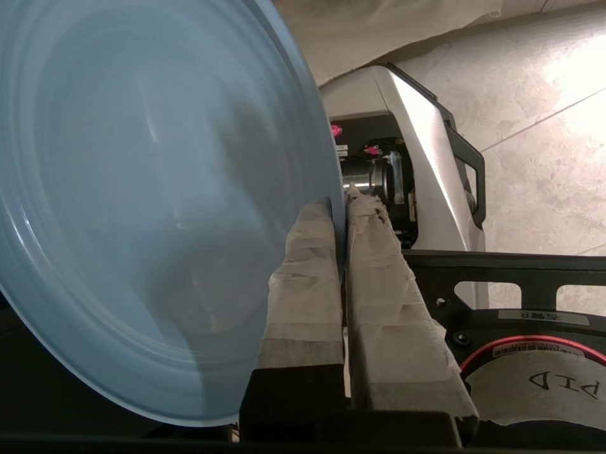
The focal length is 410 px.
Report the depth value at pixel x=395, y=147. 83.5 cm, roughly.
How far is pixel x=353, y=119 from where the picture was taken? Depth: 83.0 cm.
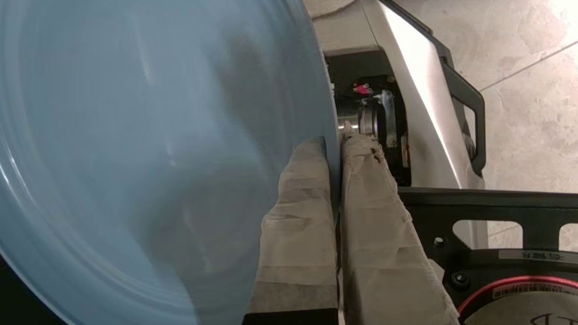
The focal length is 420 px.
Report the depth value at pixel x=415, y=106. 75.8 cm, roughly.
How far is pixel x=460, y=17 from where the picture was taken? Depth: 90.3 cm.
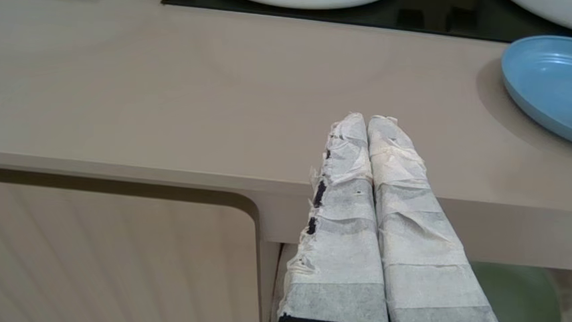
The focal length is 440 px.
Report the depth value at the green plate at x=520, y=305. 71.6 cm, roughly.
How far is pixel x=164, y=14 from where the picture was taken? Depth: 52.2 cm.
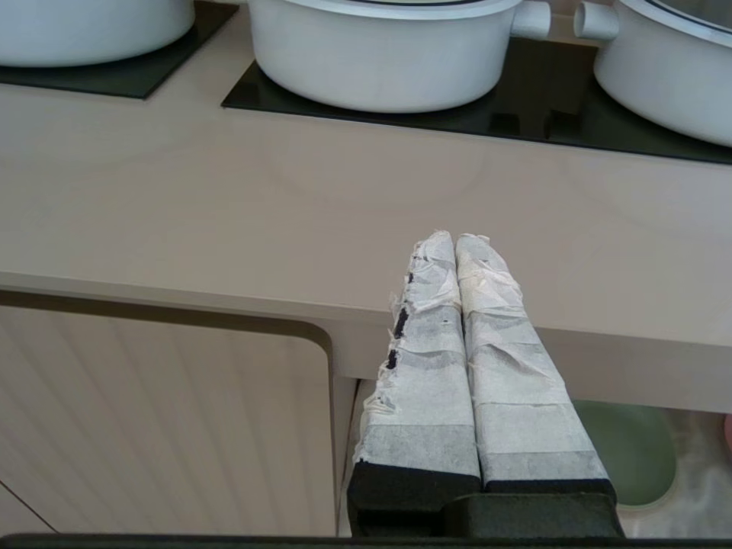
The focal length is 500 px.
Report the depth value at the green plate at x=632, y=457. 70.3 cm, roughly.
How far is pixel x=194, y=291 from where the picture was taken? Depth: 34.6 cm.
